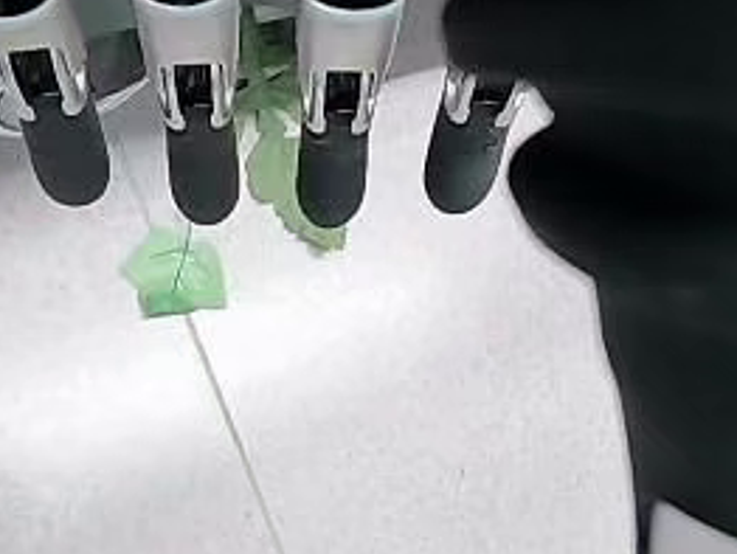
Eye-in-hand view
Operator: Tell me if the point at column 218, row 116 is nearer to the camera than 28 cm.
Robot: yes
Operator: Roughly how far is the point at column 347, row 442 from the point at column 383, row 372 in the actual scene? No need to be exact.
Robot: Approximately 7 cm.
Operator: Measured from the camera, is the point at column 524, row 341 farther than the point at column 572, row 192?
Robot: yes
Operator: farther from camera: the point at column 347, row 442 or the point at column 696, row 440?
Robot: The point at column 347, row 442 is deeper.
Operator: So how far is the point at column 696, row 440 from the point at column 572, row 192? No need to be exact.
Robot: They're about 2 cm apart.
Operator: From where this photo was taken, how far away is the point at column 46, row 37? No need to be exact.
Robot: I'd say 14 cm.
